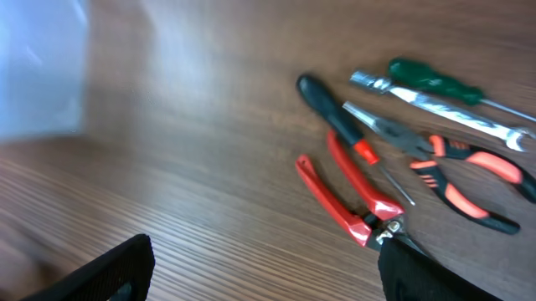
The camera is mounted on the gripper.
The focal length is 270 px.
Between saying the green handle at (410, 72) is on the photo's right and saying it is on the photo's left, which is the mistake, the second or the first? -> The second.
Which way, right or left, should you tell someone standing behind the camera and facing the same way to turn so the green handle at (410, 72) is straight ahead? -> Right.
